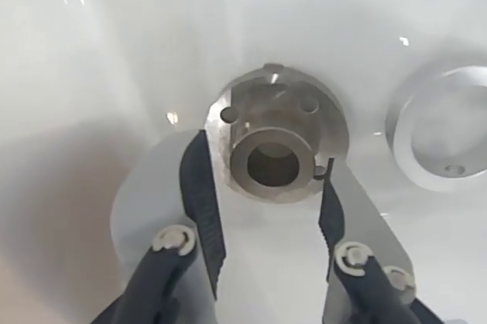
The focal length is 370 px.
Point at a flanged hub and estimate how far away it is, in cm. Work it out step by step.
Location: (275, 107)
Endpoints: (234, 191), (315, 78)
Size in pixels = √((315 - 234)² + (191 - 78)²) = 139 px
True size ≈ 5.1 cm
Distance from the camera = focal length · true size / size in pixels = 370 · 5.1 / 139 = 13.6 cm
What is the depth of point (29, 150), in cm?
16.4
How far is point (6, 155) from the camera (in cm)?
16.7
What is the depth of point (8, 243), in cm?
19.7
